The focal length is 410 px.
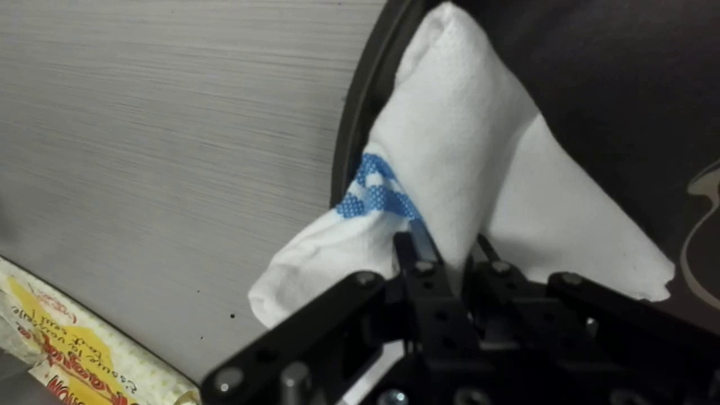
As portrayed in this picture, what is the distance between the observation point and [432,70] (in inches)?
5.50

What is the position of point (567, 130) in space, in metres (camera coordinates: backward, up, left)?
(-0.163, 0.029, -0.082)

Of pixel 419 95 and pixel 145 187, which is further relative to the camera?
pixel 145 187

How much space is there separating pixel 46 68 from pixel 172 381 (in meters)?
0.317

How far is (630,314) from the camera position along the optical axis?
10.8 centimetres

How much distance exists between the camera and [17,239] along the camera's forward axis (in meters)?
0.497

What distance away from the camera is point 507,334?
11.2cm

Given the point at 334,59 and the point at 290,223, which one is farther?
the point at 290,223

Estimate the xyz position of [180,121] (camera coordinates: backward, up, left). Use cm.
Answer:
(-27.0, 5.4, 11.8)

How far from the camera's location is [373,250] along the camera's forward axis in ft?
0.552

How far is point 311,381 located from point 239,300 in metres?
0.264

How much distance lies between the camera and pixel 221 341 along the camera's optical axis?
1.240 ft

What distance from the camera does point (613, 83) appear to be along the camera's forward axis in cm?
14.8

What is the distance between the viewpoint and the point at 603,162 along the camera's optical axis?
163 millimetres

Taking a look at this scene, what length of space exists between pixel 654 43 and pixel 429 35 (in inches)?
2.92

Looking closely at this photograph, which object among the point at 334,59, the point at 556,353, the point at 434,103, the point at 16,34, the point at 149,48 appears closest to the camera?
the point at 556,353

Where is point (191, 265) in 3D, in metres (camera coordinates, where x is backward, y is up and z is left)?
(-0.343, -0.051, 0.141)

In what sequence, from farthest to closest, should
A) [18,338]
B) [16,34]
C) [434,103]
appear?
[18,338]
[16,34]
[434,103]

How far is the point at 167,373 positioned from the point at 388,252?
382mm

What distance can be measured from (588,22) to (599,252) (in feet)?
0.278

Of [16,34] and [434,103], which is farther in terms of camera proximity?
[16,34]

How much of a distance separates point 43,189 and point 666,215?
49.4 cm

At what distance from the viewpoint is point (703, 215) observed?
0.156 m
